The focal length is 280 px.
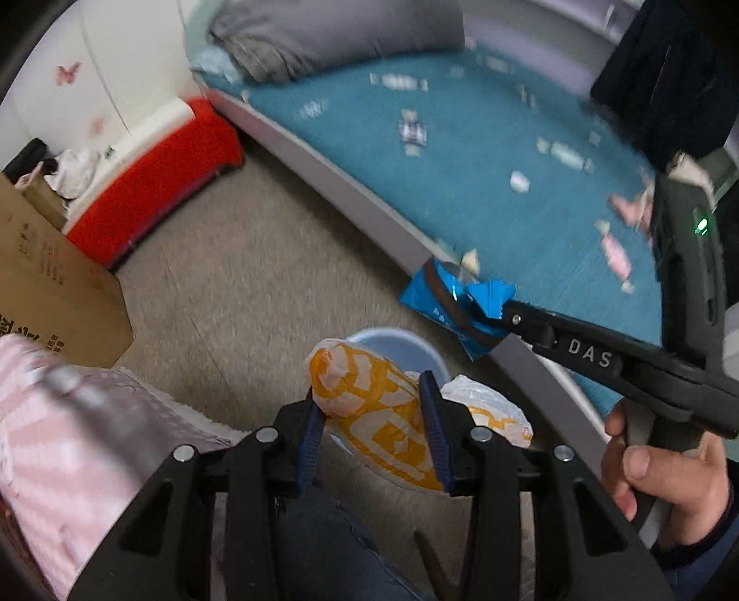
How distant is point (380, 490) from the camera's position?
0.64 m

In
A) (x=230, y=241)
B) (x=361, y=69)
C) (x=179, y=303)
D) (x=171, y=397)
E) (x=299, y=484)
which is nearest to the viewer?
(x=299, y=484)

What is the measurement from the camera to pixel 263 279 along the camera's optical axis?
860 millimetres

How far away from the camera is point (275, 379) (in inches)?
29.51

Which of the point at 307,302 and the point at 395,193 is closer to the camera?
the point at 395,193

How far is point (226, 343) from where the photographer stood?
2.570ft

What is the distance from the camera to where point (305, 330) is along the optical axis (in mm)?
803

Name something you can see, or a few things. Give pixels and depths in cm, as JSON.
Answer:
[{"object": "orange bag", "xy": [369, 407], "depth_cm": 9.9}]

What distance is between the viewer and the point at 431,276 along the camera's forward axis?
188 millimetres

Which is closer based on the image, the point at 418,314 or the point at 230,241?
the point at 418,314

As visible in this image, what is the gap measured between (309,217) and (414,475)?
3.161 ft

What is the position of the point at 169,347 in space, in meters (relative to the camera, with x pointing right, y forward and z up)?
(-0.677, 0.771, -0.130)

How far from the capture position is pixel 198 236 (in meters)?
0.93

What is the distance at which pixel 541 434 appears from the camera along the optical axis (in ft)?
2.24

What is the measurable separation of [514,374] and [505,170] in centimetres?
40.1

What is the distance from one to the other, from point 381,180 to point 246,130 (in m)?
0.66

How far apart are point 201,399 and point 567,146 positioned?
1.28 m

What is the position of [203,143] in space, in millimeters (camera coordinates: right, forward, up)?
(-639, 806, 630)
